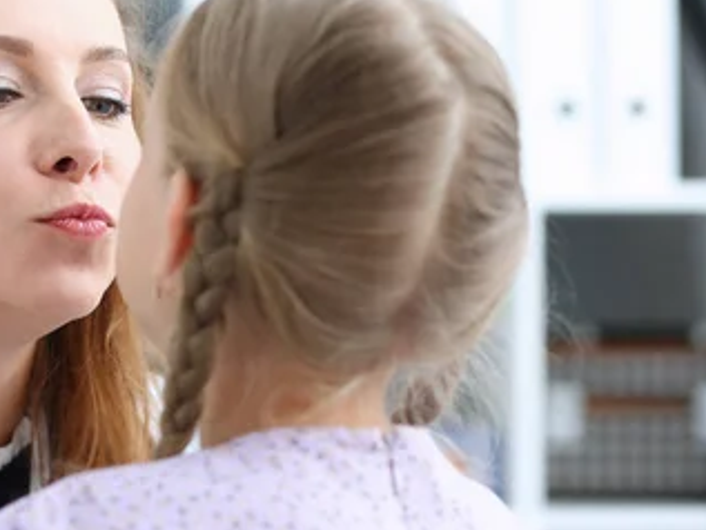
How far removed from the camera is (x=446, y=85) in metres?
0.92

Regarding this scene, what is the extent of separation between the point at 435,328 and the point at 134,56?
0.56m

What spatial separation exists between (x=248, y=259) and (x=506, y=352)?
1.76 m

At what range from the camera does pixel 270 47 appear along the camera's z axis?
0.91 metres

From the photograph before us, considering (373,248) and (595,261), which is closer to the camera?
(373,248)

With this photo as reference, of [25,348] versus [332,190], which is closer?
[332,190]

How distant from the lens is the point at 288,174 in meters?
0.91

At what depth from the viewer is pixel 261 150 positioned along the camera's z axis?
36.0 inches

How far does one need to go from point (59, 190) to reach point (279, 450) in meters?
0.37

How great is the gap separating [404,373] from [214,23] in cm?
21

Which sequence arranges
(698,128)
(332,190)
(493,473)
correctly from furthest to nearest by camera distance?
(698,128)
(493,473)
(332,190)

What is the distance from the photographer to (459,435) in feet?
8.33

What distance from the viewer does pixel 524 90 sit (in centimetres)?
260

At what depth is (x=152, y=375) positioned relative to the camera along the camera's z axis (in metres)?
1.52

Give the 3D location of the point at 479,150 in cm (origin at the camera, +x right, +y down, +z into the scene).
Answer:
(6, -5, 94)

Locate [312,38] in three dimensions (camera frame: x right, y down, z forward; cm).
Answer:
(-2, -10, 91)

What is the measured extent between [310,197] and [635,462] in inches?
74.6

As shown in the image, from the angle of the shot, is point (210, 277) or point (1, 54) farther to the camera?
point (1, 54)

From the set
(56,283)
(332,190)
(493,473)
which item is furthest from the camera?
(493,473)

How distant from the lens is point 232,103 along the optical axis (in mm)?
916

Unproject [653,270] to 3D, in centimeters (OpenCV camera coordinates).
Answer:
(47, 1, 310)

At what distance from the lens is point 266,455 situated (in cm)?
93

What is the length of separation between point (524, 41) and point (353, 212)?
5.67 ft
